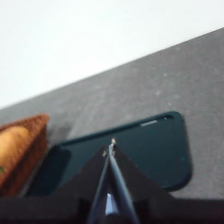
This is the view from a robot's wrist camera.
How far apart are the jaw tips and the dark flat tray at pixel [148, 153]?
(1) 0.156 metres
(2) 0.359 metres
(3) 0.237 metres

(3) 0.237 metres

